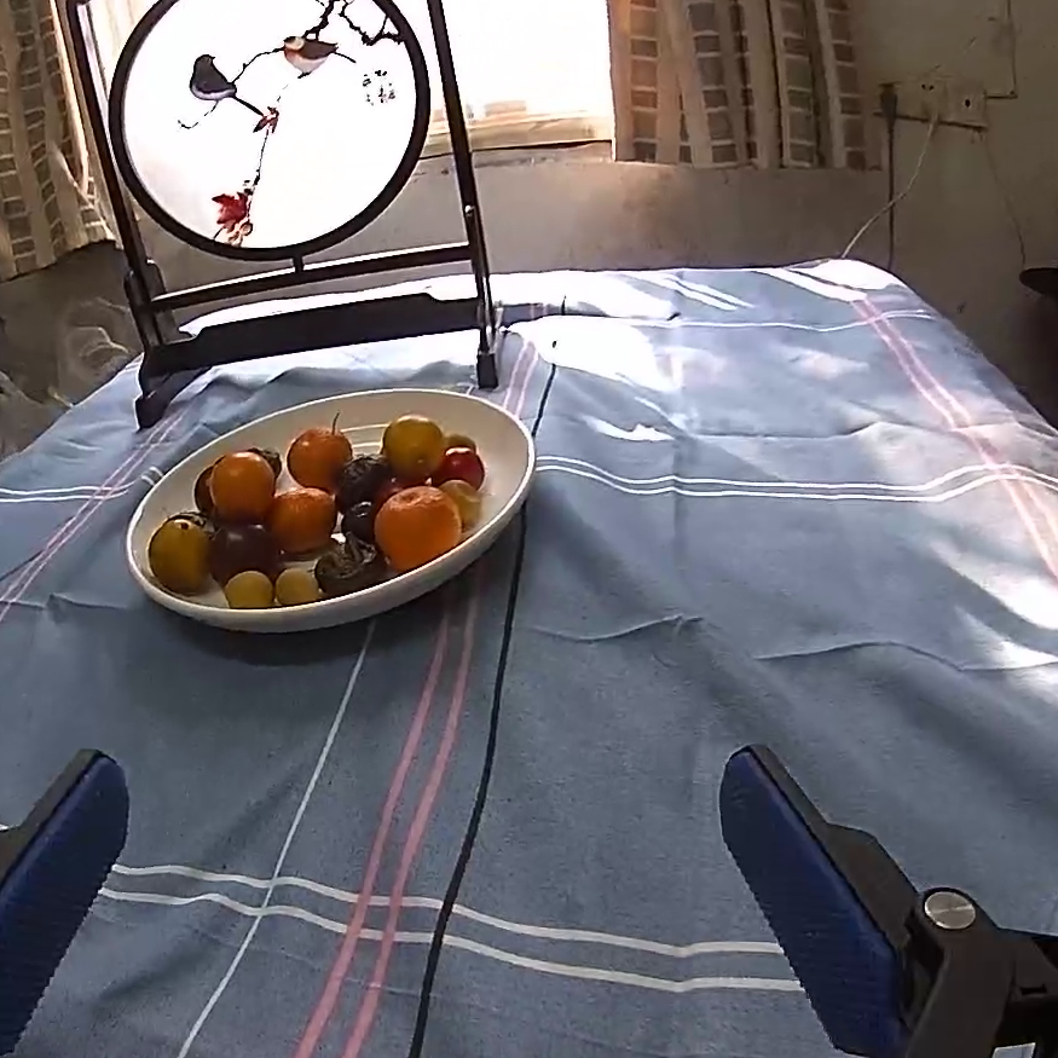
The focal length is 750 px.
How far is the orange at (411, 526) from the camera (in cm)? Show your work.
Actual size ≈ 4.4 cm
Edge pixels: (380, 544), (454, 503)
Size in pixels = √((454 - 380)² + (544 - 503)²) = 85 px
Depth = focal length · actual size / size in pixels = 750 · 4.4 / 85 = 38.8 cm
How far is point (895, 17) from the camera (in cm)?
84.7
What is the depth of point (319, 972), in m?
0.219
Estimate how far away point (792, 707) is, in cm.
26.9
